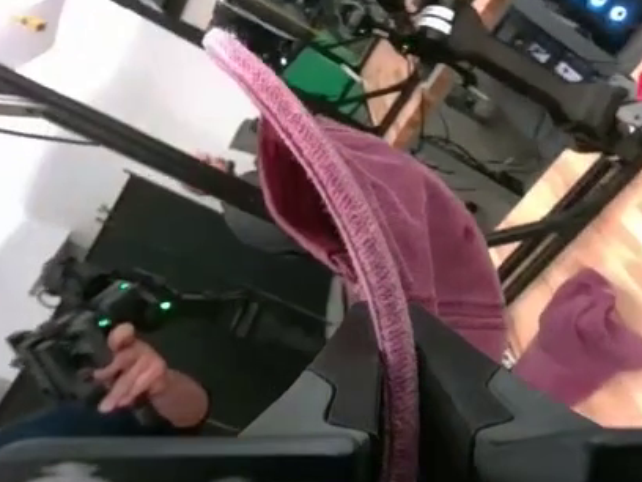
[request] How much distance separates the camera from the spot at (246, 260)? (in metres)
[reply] 3.628
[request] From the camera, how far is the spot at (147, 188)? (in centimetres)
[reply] 355.0
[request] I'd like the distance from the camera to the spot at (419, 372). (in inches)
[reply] 3.2
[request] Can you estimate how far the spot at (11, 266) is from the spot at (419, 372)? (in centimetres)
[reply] 445.5
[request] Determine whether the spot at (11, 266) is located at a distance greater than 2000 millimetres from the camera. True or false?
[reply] true
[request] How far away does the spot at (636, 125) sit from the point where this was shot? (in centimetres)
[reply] 75.8
